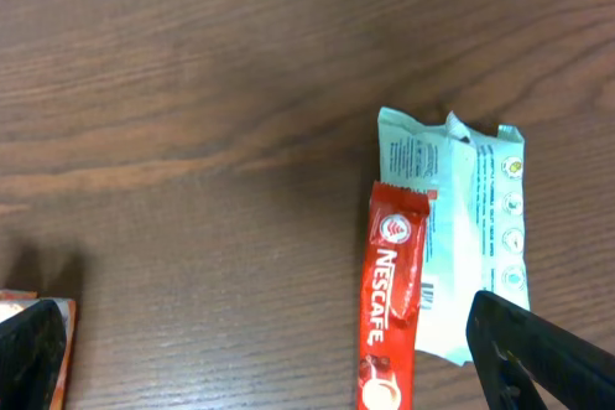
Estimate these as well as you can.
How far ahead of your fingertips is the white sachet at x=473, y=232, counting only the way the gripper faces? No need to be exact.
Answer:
11 centimeters ahead.
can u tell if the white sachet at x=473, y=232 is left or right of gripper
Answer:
Easy: right.
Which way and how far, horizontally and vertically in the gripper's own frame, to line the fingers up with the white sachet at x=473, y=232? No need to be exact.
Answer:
You'd move 11 centimeters to the right and 4 centimeters down.
